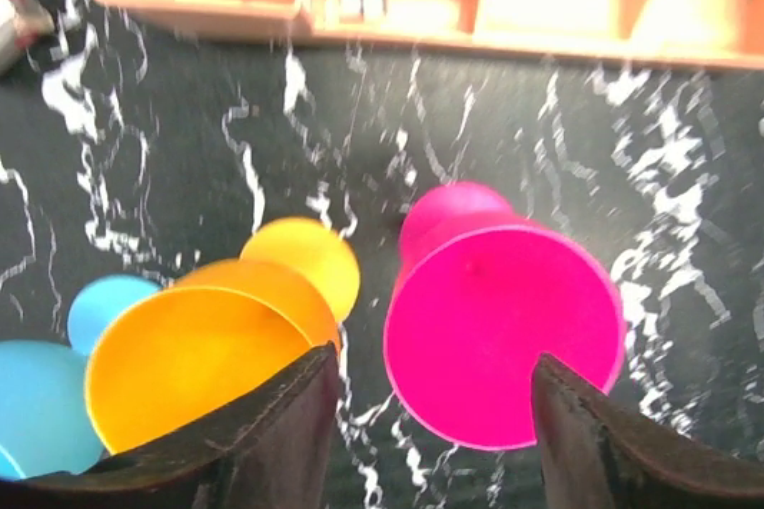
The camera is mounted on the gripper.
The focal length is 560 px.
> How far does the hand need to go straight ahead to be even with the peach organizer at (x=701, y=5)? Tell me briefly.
0.244 m more.
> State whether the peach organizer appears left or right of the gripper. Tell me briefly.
From what I can see, right.
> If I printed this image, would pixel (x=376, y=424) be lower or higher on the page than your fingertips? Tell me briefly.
In the image, pixel (x=376, y=424) appears lower than the fingertips.
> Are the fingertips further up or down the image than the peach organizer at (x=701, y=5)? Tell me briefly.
The fingertips are further down in the image.
